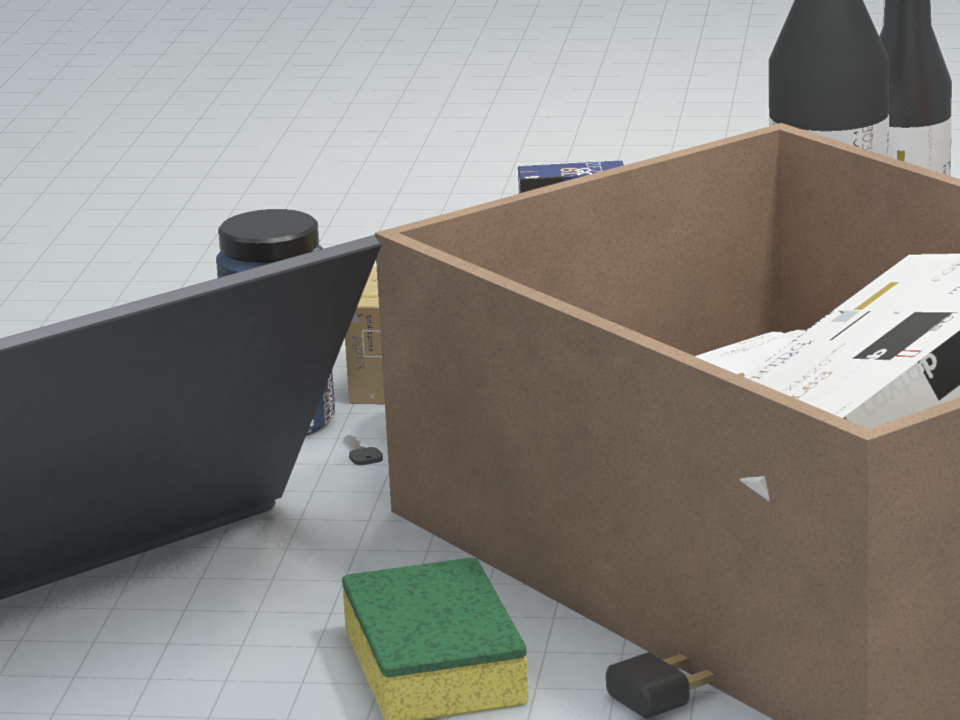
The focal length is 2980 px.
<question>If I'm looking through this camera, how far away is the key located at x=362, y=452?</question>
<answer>179 cm</answer>
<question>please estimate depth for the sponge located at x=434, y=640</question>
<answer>149 cm</answer>
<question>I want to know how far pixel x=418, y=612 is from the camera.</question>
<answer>152 cm</answer>
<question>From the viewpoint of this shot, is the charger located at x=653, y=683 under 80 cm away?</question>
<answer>No</answer>
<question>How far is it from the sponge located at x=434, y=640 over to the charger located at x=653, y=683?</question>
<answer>11 cm</answer>
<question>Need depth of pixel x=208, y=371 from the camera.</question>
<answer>157 cm</answer>
